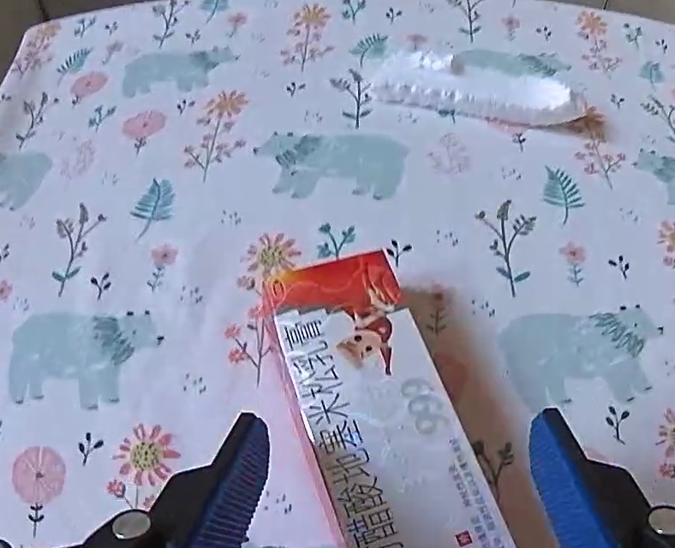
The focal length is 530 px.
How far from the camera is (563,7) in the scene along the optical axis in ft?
0.951

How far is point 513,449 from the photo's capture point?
5.97 inches

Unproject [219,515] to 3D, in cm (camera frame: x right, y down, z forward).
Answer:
(-2.2, 4.3, 8.6)

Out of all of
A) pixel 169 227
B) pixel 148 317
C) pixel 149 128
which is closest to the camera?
pixel 148 317

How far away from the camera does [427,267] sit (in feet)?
0.627

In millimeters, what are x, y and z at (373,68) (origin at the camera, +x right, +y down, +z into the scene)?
(17, -105, 258)

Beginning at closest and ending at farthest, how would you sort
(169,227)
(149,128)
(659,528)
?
(659,528) < (169,227) < (149,128)

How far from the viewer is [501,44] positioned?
0.896 ft

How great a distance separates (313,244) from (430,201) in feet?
0.166

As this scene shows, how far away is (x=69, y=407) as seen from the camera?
0.163 metres

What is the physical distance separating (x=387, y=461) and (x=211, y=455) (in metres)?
0.059

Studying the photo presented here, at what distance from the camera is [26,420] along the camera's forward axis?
0.524ft

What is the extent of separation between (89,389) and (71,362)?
0.014 meters

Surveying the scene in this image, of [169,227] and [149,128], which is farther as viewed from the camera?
[149,128]

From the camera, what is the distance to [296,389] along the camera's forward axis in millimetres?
141

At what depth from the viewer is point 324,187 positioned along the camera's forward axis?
0.213m

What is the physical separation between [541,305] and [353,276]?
7.3cm

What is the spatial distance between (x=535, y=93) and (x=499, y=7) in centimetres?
9.8

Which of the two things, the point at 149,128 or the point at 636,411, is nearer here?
the point at 636,411

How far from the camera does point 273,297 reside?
0.157m

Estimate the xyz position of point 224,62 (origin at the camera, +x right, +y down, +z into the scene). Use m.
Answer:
(-0.063, -0.114, 0.267)

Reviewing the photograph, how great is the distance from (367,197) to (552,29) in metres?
0.179

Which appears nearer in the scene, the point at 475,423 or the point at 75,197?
the point at 475,423
